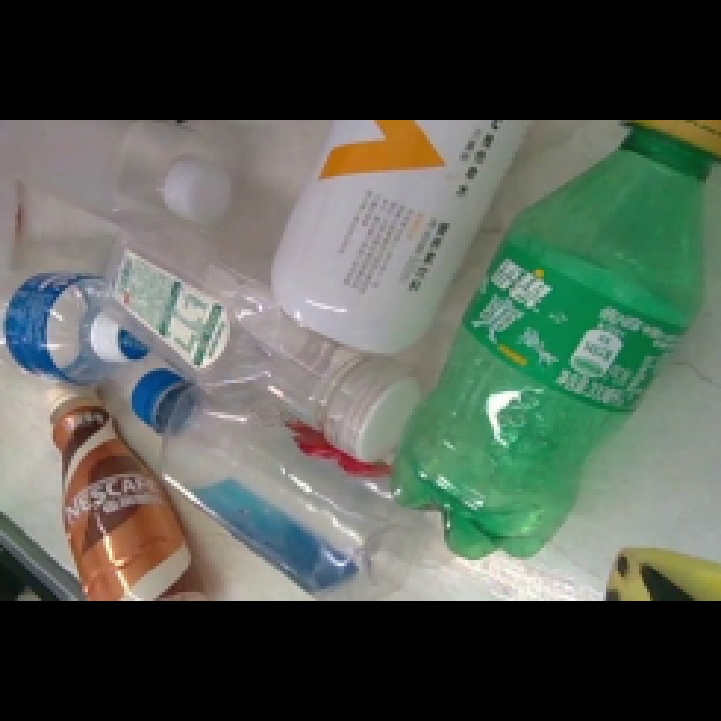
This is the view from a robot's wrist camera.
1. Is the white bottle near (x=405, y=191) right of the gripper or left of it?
right
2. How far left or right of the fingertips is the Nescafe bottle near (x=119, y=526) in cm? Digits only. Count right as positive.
-8.5
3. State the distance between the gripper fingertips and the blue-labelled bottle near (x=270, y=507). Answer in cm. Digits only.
20.5
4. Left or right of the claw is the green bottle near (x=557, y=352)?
right
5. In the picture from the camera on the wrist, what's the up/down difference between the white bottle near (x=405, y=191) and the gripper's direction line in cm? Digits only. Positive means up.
0.6
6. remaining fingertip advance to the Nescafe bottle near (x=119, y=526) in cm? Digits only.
21.7
